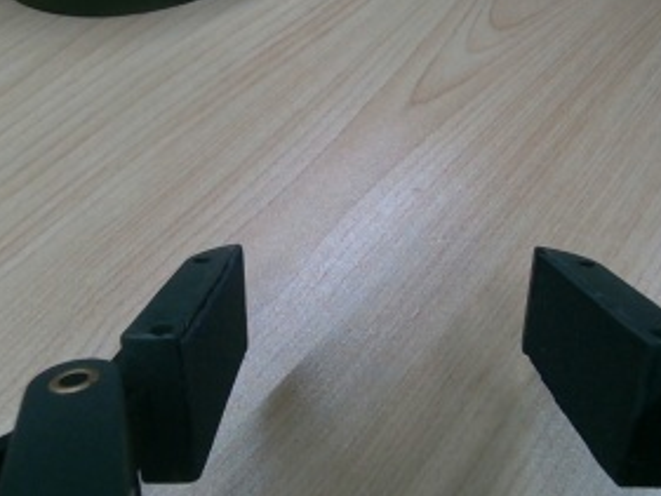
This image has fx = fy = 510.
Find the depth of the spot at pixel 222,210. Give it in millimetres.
143 mm
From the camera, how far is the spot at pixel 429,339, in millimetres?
118 mm
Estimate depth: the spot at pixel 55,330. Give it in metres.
0.127 m
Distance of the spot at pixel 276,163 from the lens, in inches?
5.9 in
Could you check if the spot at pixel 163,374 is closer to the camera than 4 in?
Yes
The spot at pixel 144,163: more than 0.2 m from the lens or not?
No
